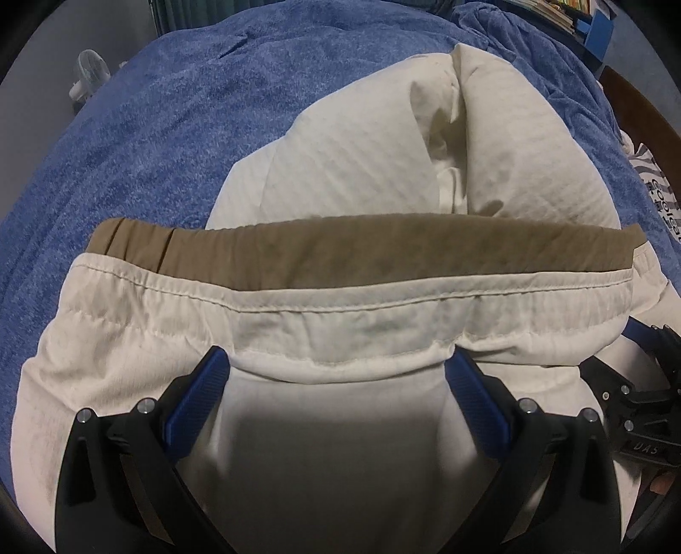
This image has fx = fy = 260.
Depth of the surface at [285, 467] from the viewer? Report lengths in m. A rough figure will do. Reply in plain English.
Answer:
In this image, the depth of the surface at [285, 467] is roughly 0.09 meters.
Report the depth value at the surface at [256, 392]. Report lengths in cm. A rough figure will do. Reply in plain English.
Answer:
The surface at [256, 392] appears at a camera distance of 10 centimeters.
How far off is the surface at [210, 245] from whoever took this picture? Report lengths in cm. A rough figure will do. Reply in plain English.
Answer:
From the lens, the surface at [210, 245] is about 11 centimeters away.
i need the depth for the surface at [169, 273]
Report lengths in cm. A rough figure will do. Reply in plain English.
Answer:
The estimated depth of the surface at [169, 273] from the camera is 11 centimeters.
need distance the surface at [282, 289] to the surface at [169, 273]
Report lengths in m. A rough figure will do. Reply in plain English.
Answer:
The distance of the surface at [282, 289] from the surface at [169, 273] is about 0.06 meters.
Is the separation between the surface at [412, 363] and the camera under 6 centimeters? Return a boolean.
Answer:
false
